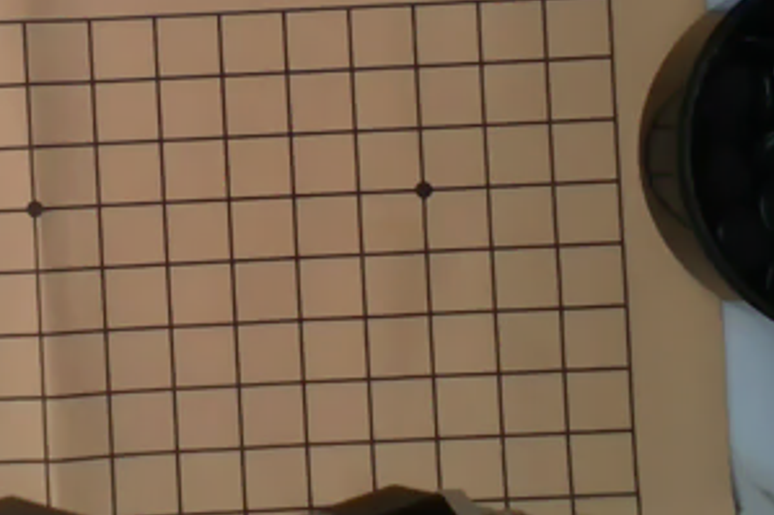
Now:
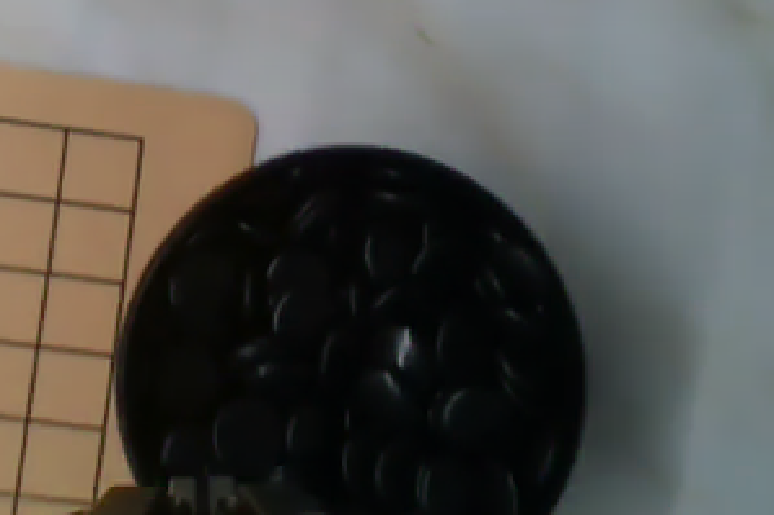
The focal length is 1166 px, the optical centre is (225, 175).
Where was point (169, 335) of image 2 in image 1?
[707, 138]
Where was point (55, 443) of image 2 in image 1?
[584, 261]
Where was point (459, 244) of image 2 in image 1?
out of view
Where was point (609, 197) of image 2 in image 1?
out of view
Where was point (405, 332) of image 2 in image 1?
out of view
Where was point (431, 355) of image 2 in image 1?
out of view
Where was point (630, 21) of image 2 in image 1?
out of view
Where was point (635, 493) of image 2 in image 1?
out of view
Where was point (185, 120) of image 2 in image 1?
out of view
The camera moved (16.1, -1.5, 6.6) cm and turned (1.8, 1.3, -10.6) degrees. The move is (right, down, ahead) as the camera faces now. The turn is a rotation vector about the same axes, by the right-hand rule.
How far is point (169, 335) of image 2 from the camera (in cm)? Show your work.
Match in image 1: (707, 138)
Lens distortion: small
Without the rotation = (707, 138) rotated by (-1.8, -1.3, 10.6) degrees = (672, 261)
Shift in x = 672 - 169 = 503 px
Pixels from centre = 672 - 225 = 447 px
Depth = (focal length × move right - pixels from centre × move ahead) / shift = (1166 × 16.1 - 447 × 6.6) / 503 = (18772.6 - 2950.2) / 503 = 15822.4 / 503 = 31.5 cm
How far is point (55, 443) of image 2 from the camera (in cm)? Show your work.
Match in image 1: (584, 261)
Lens distortion: small
Without the rotation = (584, 261) rotated by (-1.8, -1.3, 10.6) degrees = (531, 359)
Shift in x = 531 - 55 = 476 px
Pixels from centre = 531 - 225 = 306 px
Depth = (focal length × move right - pixels from centre × move ahead) / shift = (1166 × 16.1 - 306 × 6.6) / 476 = (18772.6 - 2019.6) / 476 = 16753 / 476 = 35.2 cm
